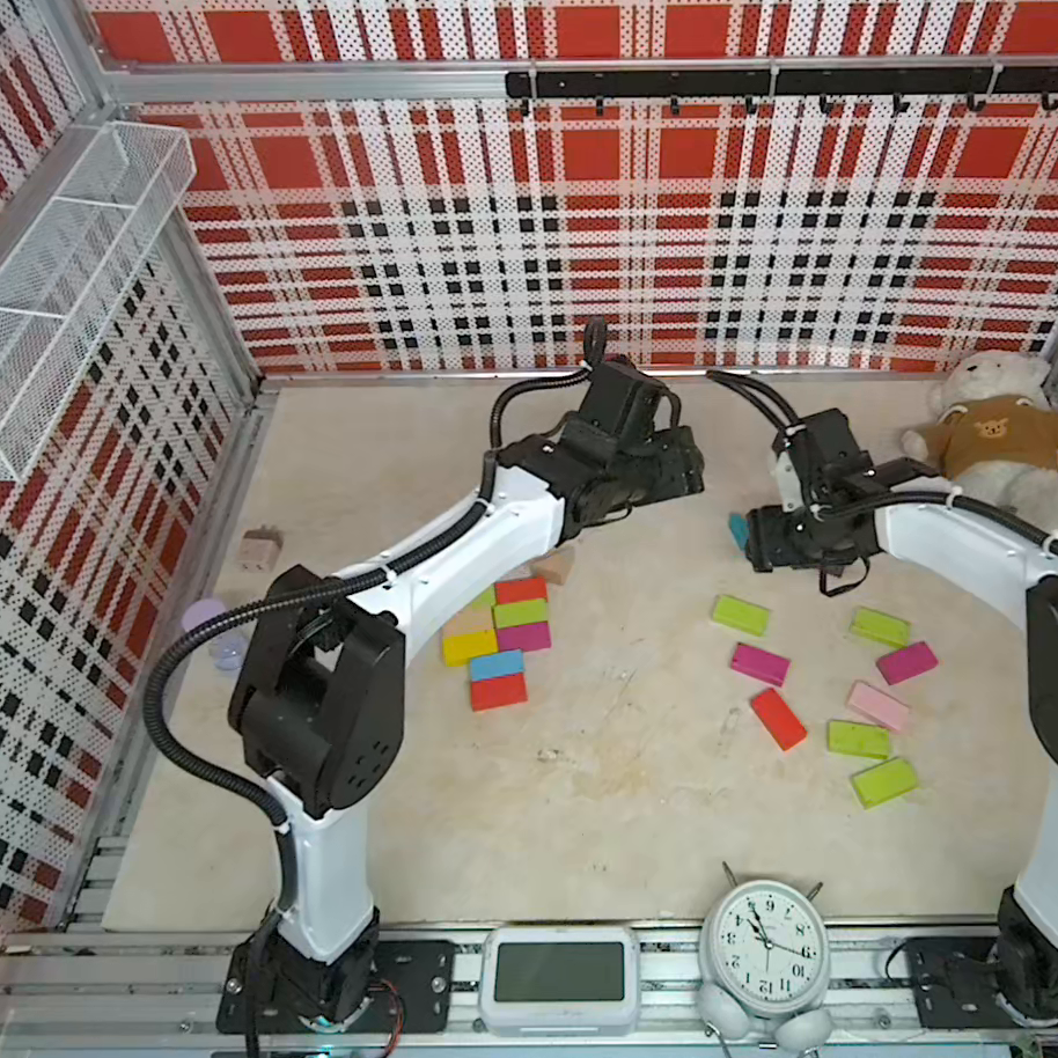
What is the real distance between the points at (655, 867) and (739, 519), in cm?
41.6
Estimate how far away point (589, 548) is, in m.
1.051
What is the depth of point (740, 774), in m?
0.873
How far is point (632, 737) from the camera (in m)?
0.899
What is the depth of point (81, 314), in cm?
71.8
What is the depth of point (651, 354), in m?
1.288
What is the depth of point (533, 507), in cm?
61.2
